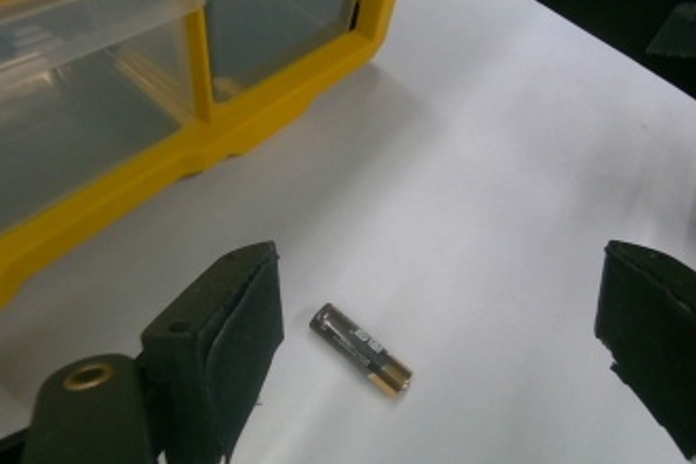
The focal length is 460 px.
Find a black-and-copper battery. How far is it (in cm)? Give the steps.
Location: (389, 375)
Edge pixels: (318, 312), (404, 387)
Size in pixels = sqrt((404 - 318)**2 + (387 - 312)**2) = 114 px
Physical size ~ 5.0 cm
Depth = focal length * physical size / size in pixels = 460 * 5.0 / 114 = 20.2 cm
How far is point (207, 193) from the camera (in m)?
0.22
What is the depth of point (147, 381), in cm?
6.5
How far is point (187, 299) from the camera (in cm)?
7.3
